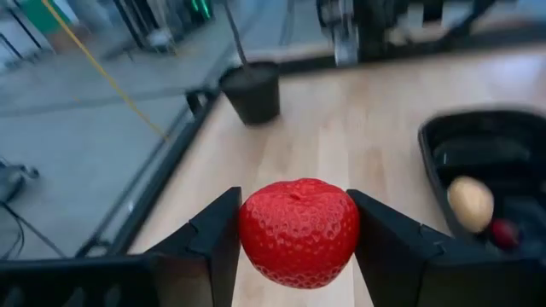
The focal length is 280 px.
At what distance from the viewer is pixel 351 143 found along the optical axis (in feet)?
1.48

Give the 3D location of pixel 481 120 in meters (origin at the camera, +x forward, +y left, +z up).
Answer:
(0.361, -0.273, 0.046)

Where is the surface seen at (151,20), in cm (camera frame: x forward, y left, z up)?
(454.6, 205.6, 224.2)

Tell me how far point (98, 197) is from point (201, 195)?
1834mm

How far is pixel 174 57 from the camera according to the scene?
12.715ft

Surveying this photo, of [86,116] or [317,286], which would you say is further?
[86,116]

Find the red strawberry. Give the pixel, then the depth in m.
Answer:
(298,230), 0.077 m

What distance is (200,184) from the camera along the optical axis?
1.496 feet

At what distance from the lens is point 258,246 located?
80mm

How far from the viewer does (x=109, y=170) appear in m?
2.11

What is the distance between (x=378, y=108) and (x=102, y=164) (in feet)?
7.61

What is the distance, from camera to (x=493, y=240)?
0.27m

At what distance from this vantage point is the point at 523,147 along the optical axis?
34.7 centimetres

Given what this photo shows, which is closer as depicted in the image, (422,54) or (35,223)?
(422,54)

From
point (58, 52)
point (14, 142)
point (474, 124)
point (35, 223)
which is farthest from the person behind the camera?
point (58, 52)

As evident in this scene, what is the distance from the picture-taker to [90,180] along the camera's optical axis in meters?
2.06

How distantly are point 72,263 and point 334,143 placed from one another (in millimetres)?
443

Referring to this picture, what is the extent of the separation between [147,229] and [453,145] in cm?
45.4
